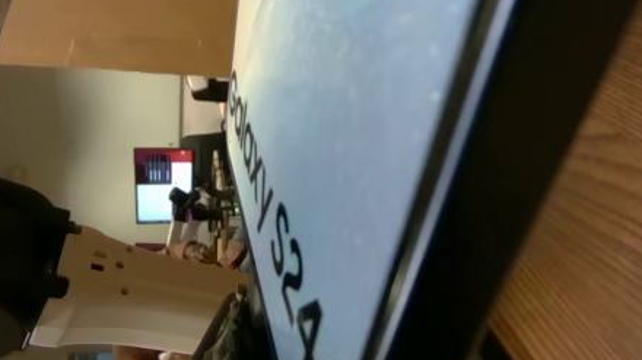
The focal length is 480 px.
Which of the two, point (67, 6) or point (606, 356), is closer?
point (606, 356)

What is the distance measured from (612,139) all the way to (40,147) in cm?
331.2

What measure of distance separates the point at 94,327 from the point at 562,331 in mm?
312

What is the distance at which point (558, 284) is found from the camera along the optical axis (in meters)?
0.353

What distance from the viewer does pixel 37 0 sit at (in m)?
0.677

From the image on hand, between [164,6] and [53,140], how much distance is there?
2.681 meters

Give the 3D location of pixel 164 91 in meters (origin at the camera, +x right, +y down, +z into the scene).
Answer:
(-1.086, -0.614, 3.165)

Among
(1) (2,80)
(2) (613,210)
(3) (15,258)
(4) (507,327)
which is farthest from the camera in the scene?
(1) (2,80)

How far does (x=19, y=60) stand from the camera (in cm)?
69.5

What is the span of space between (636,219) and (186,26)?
26.24 inches

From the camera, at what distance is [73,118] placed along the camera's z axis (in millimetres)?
2965

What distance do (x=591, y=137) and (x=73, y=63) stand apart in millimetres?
715

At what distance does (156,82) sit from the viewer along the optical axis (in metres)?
3.140

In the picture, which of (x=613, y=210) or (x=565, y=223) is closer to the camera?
(x=613, y=210)

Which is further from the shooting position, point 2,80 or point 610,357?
point 2,80

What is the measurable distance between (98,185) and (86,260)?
311.0cm

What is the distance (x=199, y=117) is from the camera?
3245mm

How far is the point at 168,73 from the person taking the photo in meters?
0.760

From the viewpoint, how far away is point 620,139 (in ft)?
0.993

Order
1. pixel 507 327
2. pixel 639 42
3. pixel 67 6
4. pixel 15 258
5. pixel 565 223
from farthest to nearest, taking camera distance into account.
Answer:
1. pixel 67 6
2. pixel 507 327
3. pixel 565 223
4. pixel 639 42
5. pixel 15 258

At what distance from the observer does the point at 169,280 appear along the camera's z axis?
0.312 m

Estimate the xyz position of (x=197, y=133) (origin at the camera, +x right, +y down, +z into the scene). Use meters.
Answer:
(-0.866, -0.326, 3.246)

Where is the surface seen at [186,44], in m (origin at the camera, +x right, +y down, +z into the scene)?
(-0.224, -0.224, 0.755)
